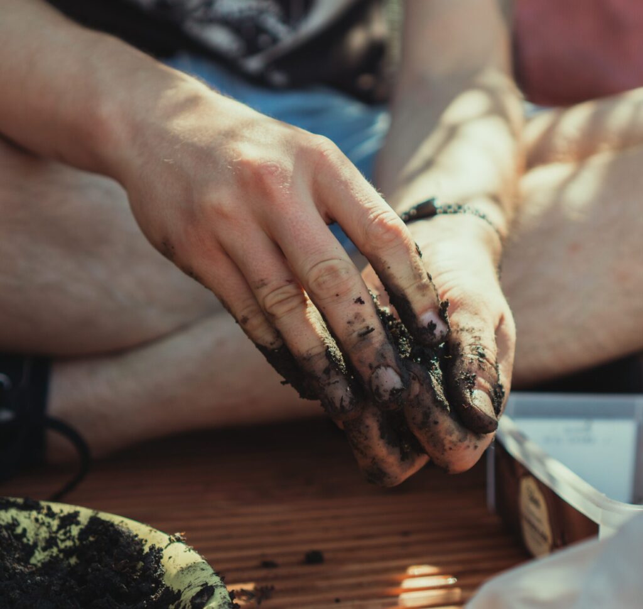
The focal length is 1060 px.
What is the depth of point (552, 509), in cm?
62.6
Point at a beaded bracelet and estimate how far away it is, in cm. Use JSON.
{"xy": [444, 210], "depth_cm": 66.7}
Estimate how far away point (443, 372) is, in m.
0.560
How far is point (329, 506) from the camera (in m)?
0.730
